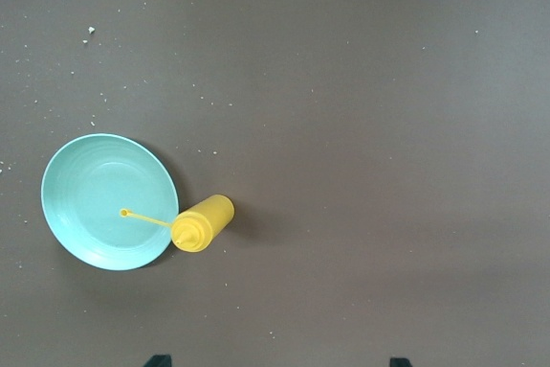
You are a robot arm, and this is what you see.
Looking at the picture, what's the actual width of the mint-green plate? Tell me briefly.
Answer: The true width of the mint-green plate is 19.5 cm.
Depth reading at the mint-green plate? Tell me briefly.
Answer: Looking through the camera, the mint-green plate is about 53.7 cm away.
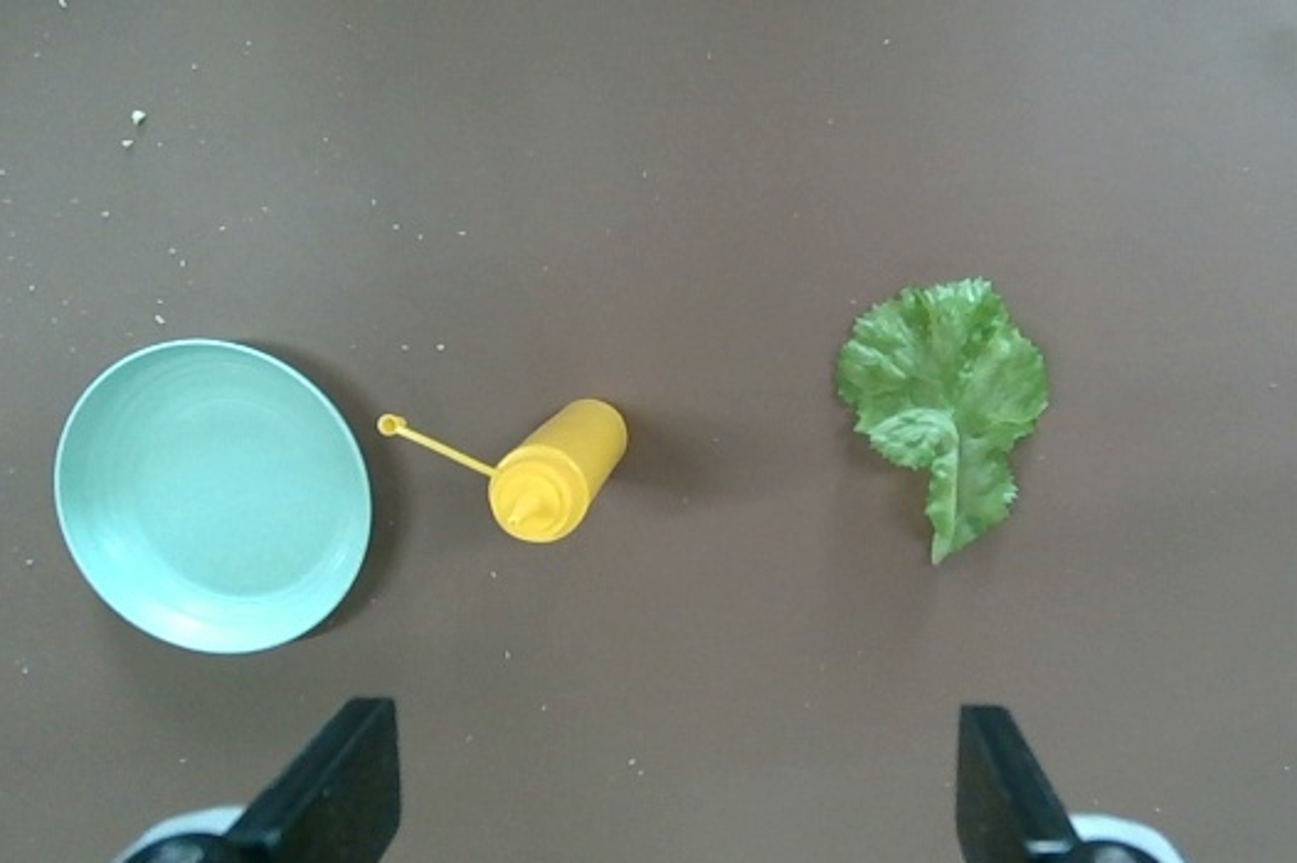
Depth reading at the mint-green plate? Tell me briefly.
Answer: Looking through the camera, the mint-green plate is about 59.8 cm away.
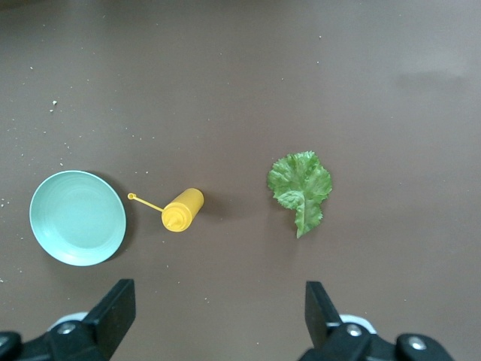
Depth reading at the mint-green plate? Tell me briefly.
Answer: Looking through the camera, the mint-green plate is about 59.9 cm away.
